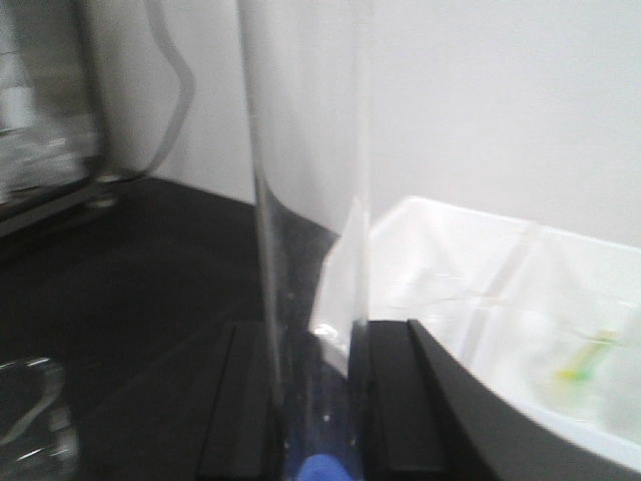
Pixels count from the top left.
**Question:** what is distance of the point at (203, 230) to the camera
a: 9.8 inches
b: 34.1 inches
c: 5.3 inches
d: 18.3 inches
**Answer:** b

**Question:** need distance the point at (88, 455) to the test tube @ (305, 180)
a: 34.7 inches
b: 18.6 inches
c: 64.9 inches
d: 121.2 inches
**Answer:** b

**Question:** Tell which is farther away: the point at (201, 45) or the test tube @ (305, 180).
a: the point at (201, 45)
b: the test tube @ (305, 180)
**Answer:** a

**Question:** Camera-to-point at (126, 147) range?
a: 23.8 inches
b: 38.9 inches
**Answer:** b

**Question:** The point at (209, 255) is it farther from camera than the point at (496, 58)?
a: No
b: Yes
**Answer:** b

